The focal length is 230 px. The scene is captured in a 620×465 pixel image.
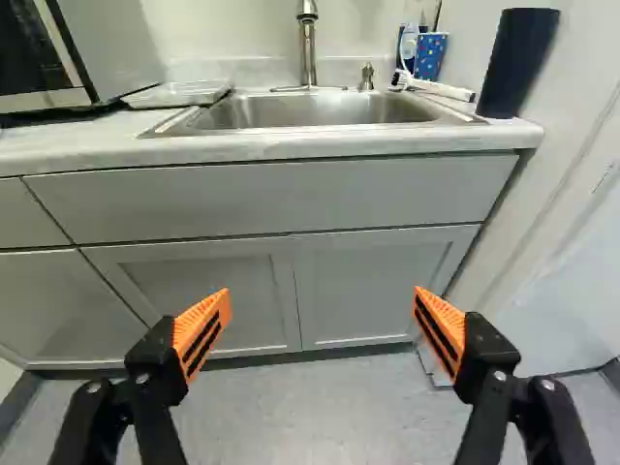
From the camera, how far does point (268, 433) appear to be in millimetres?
730

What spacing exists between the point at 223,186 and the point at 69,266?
43.3cm

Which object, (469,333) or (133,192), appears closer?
(469,333)

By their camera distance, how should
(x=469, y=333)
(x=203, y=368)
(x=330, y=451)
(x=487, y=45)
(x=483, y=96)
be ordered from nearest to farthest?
(x=469, y=333) < (x=483, y=96) < (x=487, y=45) < (x=330, y=451) < (x=203, y=368)

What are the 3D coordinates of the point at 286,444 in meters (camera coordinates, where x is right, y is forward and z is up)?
(-0.103, 0.709, -0.628)

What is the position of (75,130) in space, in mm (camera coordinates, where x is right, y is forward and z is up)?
(-490, 447, 223)

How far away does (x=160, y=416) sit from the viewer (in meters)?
0.090

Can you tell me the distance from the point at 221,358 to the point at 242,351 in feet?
0.444

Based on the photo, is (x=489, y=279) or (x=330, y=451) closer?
(x=489, y=279)

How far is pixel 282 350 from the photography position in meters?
0.865

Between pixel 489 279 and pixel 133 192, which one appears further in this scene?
pixel 489 279

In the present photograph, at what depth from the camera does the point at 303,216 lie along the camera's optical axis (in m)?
0.482

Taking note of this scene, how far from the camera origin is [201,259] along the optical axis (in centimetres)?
54.5

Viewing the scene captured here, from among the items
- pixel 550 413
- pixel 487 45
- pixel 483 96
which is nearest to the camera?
pixel 550 413

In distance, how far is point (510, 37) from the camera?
37.9cm

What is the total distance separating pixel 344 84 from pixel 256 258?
0.716 metres

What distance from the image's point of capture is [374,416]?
770 millimetres

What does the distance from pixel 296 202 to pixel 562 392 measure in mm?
419

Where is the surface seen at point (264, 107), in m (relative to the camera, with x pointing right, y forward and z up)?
(-0.178, 0.750, 0.439)

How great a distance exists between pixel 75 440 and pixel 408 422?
0.936 metres

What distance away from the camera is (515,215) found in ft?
1.619

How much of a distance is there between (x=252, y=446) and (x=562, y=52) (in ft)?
3.867

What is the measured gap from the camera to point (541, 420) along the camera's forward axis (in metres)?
0.093
